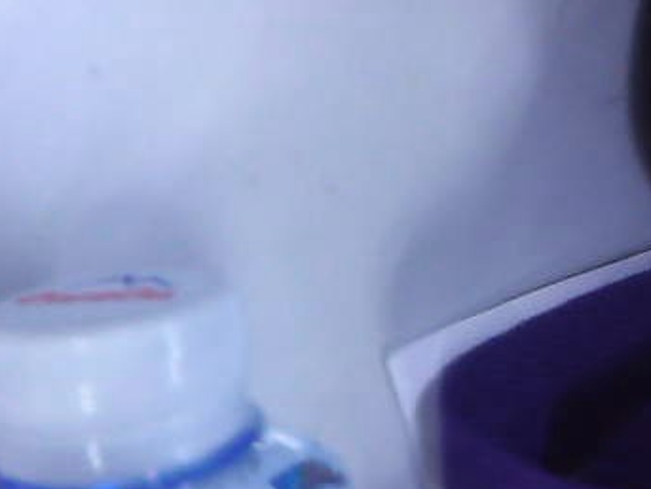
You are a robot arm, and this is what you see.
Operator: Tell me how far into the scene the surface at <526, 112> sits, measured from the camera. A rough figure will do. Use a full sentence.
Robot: From where the picture was taken, the surface at <526, 112> is about 6 in away.
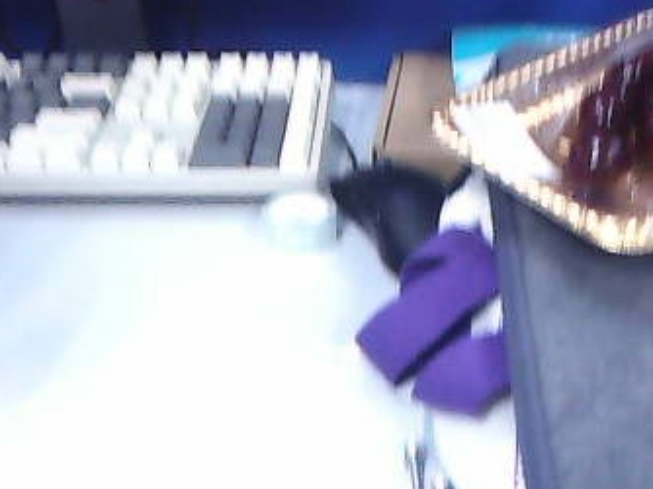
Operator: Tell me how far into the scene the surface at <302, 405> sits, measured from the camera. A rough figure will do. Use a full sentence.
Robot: From where the picture was taken, the surface at <302, 405> is about 17 in away.
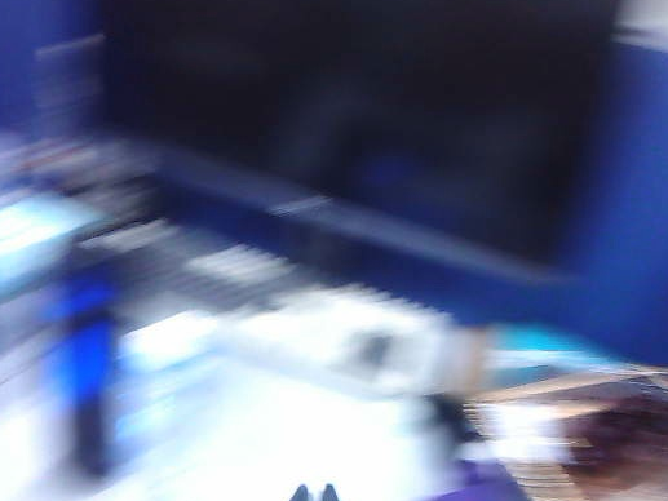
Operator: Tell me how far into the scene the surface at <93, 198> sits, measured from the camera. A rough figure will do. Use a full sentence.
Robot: From where the picture was taken, the surface at <93, 198> is about 34 in away.
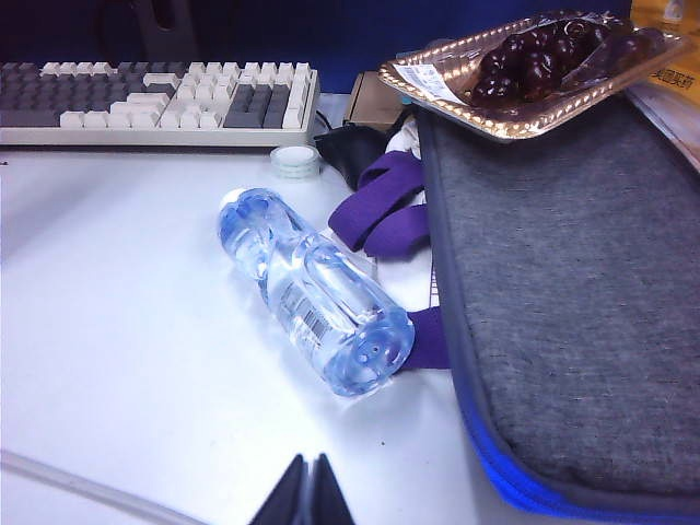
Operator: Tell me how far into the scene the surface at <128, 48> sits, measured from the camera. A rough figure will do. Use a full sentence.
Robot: From where the picture was taken, the surface at <128, 48> is about 26 in away.
